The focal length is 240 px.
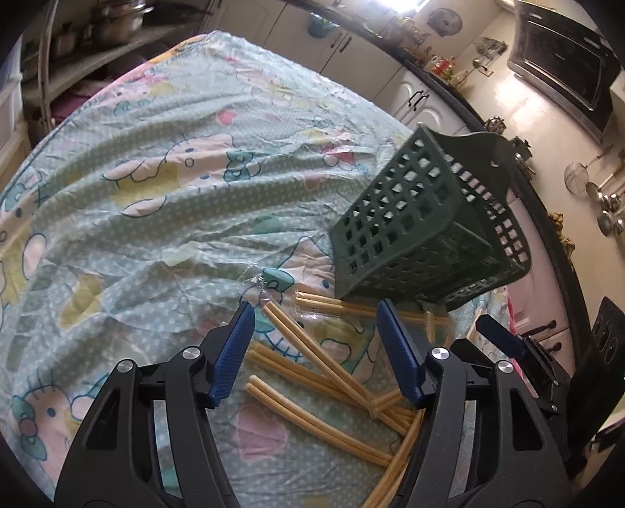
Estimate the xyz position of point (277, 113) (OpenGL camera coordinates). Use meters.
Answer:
(-0.043, 0.168, -0.264)

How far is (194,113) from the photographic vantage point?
0.642ft

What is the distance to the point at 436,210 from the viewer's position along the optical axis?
11.0 cm

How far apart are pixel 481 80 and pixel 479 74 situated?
0.08 metres

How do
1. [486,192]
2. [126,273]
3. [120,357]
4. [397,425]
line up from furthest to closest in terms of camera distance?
1. [486,192]
2. [397,425]
3. [126,273]
4. [120,357]

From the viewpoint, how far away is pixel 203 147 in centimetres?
18.2

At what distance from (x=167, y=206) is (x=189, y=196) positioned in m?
0.02

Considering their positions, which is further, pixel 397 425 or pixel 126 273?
pixel 397 425

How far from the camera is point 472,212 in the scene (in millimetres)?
145

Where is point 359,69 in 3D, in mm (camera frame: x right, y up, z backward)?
(298, 1131, -1192)

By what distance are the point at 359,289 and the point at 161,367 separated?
0.14 metres

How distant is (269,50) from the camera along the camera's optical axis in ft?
3.53

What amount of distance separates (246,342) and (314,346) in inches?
2.09

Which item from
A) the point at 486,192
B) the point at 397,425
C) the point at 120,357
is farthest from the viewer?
the point at 486,192

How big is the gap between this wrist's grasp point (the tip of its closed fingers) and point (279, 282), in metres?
0.04

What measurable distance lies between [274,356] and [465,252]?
13.5 centimetres

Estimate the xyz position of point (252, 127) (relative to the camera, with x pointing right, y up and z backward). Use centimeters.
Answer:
(-6.3, 12.8, -22.7)

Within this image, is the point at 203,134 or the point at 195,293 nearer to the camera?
the point at 195,293

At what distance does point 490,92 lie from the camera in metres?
1.05

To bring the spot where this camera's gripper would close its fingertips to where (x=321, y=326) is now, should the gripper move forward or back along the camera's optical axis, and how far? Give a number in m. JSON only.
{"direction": "forward", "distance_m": 0.028}

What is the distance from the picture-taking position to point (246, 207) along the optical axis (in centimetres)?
17.8

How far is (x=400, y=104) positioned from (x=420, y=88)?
0.17 metres

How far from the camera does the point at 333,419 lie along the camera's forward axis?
0.425 feet

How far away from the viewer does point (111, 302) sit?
98mm

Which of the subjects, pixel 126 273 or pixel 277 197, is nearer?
pixel 126 273

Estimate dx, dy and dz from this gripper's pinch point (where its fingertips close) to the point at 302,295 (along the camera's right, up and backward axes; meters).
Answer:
(-0.006, 0.003, -0.032)

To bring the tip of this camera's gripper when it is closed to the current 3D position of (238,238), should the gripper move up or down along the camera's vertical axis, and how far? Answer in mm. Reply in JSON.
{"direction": "up", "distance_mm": 42}
